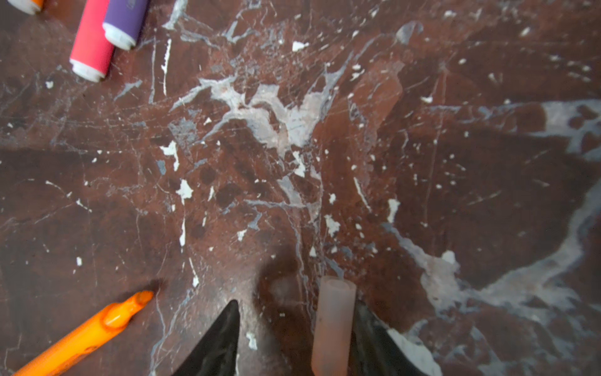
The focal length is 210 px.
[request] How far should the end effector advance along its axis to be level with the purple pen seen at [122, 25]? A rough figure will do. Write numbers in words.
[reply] nine centimetres
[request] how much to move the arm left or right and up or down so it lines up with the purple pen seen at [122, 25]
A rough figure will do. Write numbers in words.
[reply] left by nine centimetres; up by eleven centimetres
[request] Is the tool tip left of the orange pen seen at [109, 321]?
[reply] no
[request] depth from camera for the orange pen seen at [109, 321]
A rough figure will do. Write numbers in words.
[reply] eleven centimetres
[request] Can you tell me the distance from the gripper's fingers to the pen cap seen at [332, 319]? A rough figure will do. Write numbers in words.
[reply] two centimetres
